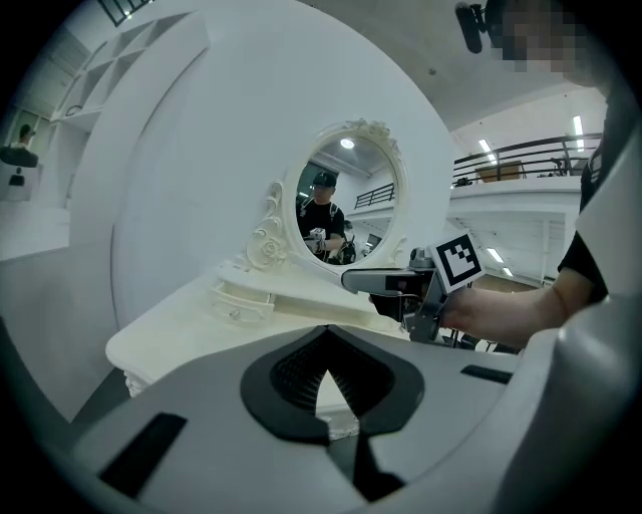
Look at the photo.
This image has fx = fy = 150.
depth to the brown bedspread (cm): not in this picture
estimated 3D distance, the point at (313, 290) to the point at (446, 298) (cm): 44.4
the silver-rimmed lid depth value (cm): no silver-rimmed lid in view
